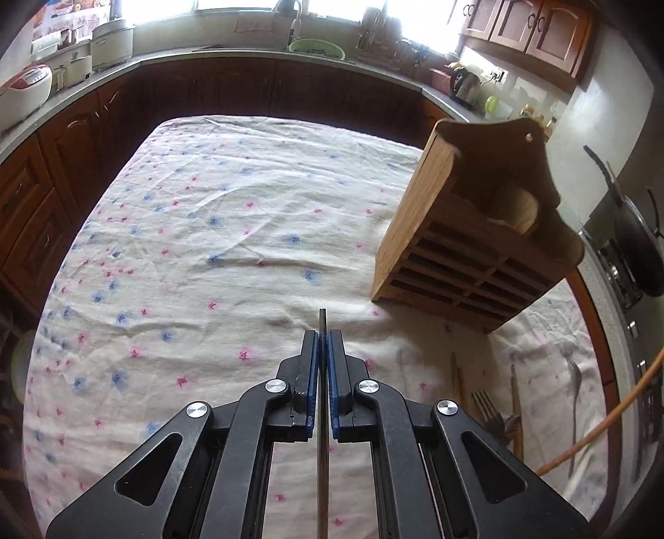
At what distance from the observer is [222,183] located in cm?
26.2

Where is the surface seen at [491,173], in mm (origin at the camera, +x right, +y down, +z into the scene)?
(134, -76, 155)

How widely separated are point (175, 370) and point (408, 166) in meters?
0.417

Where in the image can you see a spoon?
[575,398]

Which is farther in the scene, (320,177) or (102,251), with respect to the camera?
(320,177)

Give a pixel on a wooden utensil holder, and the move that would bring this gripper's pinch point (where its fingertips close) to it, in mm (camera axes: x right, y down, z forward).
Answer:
(469, 232), offset (93, -59, 7)

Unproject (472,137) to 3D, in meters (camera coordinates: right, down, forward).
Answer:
(0.111, -0.098, 0.142)

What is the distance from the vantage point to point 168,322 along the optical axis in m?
0.162

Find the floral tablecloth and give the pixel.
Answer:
(208, 216)

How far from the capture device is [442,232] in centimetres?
14.6

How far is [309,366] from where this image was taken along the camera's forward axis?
0.285ft

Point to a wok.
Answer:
(639,245)

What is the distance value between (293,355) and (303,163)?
24.7 cm

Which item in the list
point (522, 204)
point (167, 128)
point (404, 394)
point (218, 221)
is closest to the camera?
point (522, 204)

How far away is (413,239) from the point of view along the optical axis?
155 millimetres

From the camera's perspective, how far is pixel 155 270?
184 mm

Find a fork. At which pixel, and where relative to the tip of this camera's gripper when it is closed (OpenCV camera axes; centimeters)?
[490, 411], offset (15.4, 9.1, 3.7)

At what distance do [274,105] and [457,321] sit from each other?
4.069 ft

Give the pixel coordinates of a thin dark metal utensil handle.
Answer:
(323,415)

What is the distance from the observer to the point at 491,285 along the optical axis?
17.1 cm

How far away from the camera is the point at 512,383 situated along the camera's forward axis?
189mm

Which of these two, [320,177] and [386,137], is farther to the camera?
[386,137]

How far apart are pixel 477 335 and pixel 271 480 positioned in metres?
0.220
